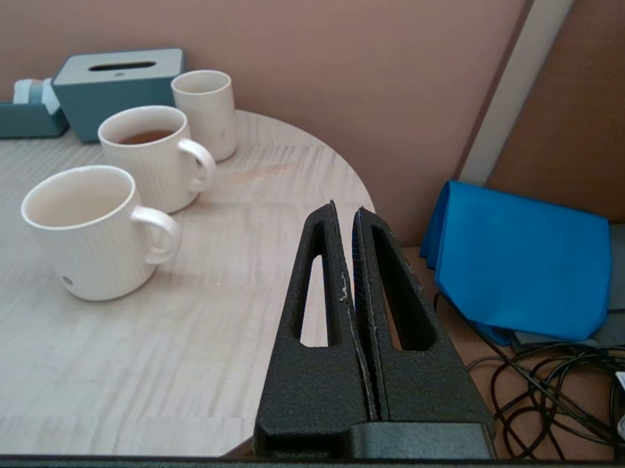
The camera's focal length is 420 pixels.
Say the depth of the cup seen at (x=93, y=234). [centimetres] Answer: 34.5 centimetres.
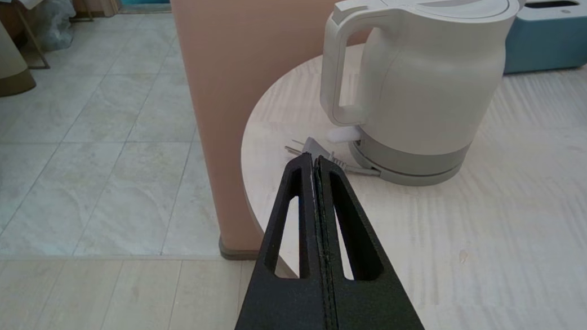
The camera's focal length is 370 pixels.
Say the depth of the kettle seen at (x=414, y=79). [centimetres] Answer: 35.8 centimetres.
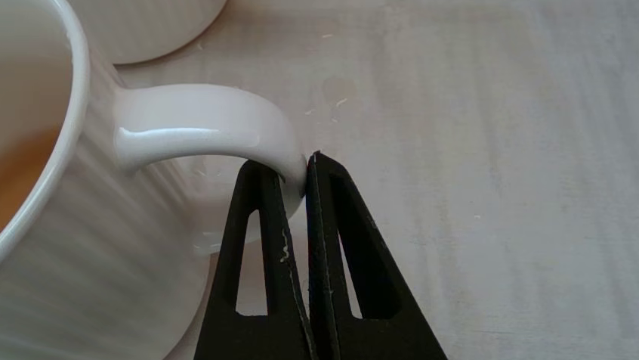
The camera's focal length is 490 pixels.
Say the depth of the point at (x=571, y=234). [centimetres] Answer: 17.7 centimetres.
